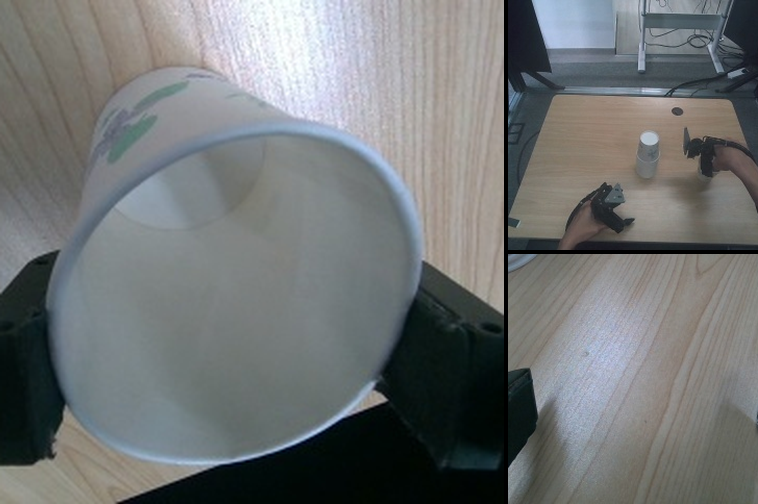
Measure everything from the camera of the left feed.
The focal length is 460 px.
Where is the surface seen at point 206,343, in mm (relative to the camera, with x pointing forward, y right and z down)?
(101, -10, 20)

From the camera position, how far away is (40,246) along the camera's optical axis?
0.148 metres

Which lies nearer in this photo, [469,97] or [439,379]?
[439,379]

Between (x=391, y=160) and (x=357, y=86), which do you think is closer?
(x=357, y=86)

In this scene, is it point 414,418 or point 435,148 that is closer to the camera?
point 414,418

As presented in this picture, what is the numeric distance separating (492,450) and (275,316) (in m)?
0.045

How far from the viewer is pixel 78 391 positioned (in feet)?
0.232

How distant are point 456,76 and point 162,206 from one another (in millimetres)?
103

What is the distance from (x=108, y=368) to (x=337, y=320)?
45mm

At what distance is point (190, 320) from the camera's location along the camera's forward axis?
108 millimetres

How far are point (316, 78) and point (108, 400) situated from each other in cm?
11.2

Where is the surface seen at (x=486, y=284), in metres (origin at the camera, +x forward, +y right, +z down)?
(0.227, 0.106, 0.015)

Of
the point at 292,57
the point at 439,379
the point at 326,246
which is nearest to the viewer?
the point at 439,379

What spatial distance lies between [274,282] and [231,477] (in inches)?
8.32

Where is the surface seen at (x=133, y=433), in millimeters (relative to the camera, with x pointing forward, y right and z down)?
(76, -20, 31)

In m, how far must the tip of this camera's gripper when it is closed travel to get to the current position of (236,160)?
0.041

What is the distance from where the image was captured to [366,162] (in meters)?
0.070

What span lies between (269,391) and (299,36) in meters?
0.099

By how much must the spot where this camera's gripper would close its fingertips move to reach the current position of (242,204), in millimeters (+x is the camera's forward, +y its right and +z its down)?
(37, 5, -22)

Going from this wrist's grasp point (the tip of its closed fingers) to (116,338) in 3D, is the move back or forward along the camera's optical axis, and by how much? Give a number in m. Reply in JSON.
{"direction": "back", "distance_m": 0.024}

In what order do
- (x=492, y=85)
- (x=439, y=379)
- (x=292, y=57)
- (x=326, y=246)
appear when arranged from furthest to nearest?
(x=492, y=85)
(x=292, y=57)
(x=326, y=246)
(x=439, y=379)

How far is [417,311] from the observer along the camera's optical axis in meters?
0.082

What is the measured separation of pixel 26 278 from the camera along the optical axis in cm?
8.0

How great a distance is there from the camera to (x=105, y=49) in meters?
0.119

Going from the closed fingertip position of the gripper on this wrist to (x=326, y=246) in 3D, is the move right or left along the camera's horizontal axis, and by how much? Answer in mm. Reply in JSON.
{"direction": "right", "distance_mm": 24}

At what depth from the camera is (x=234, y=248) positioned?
0.447 feet

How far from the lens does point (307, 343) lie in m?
0.095
